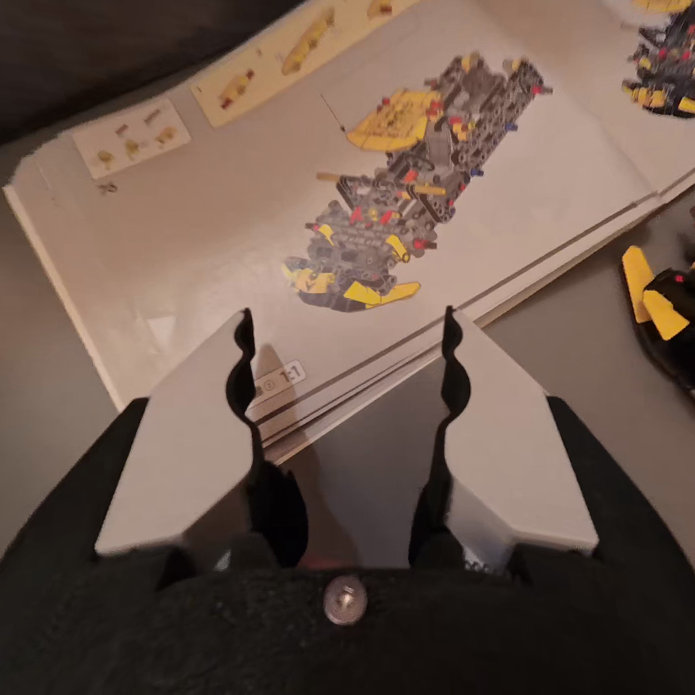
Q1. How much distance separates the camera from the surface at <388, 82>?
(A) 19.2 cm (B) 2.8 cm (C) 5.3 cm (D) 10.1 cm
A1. (A)

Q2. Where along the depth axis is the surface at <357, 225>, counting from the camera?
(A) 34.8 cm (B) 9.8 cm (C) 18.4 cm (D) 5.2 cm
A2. (C)

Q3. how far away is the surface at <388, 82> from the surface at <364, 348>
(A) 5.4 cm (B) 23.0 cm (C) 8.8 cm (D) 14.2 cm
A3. (D)

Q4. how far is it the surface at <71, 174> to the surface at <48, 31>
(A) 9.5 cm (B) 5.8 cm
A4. (B)

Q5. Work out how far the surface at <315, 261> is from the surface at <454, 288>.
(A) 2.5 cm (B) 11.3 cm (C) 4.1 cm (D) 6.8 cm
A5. (D)

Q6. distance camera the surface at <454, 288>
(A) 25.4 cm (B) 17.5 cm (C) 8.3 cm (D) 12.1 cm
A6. (B)

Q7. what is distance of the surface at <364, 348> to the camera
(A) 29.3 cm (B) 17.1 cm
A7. (B)

